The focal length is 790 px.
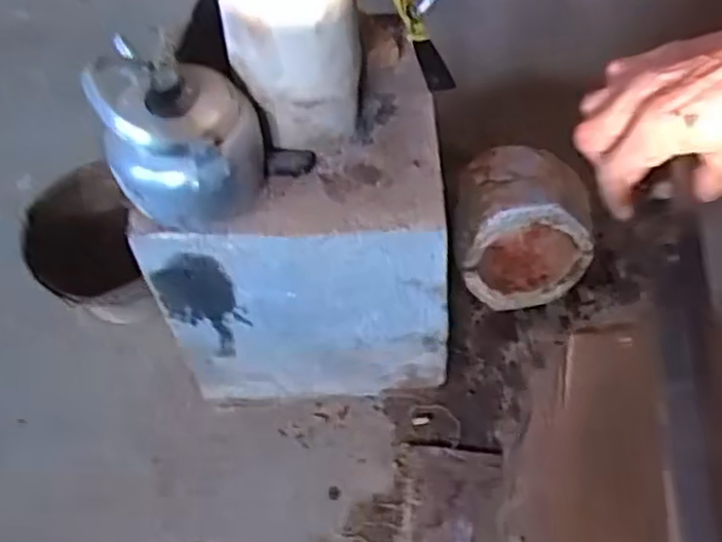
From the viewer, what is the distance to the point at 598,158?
1.632 feet

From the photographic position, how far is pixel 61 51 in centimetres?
187.4

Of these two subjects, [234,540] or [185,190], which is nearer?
[185,190]

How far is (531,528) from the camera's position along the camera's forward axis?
512 millimetres

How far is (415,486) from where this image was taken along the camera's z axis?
109.8 cm

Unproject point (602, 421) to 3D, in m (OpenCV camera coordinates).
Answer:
(0.164, 0.102, 0.536)

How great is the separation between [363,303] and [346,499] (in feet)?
0.993

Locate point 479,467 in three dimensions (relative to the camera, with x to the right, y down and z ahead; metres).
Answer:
(0.165, 0.276, 1.104)

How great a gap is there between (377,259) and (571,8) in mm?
1179

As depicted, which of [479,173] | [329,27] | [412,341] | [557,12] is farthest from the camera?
[557,12]

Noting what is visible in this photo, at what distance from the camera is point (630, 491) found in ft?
1.664

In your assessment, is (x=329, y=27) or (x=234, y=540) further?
(x=234, y=540)

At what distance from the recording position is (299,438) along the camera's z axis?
114.6 centimetres

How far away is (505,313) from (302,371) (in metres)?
0.344

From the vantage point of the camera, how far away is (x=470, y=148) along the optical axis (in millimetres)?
1523

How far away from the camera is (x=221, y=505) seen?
1.098 m

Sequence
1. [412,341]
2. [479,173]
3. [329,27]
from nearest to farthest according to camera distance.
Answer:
1. [329,27]
2. [412,341]
3. [479,173]

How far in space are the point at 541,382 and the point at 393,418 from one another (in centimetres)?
22.4

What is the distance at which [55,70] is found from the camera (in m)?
1.885

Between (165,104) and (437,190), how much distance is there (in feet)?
0.994

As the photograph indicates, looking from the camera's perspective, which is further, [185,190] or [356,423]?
[356,423]

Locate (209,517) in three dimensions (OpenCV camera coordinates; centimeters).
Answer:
(-21.0, 34.1, 108.8)

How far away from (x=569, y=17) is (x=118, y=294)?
1242 millimetres
